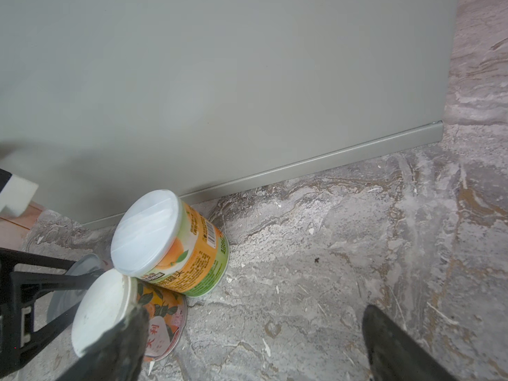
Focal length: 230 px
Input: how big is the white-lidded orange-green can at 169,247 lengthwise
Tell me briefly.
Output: It's 108 mm long.
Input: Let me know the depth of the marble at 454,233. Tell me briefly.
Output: The depth is 167 mm.
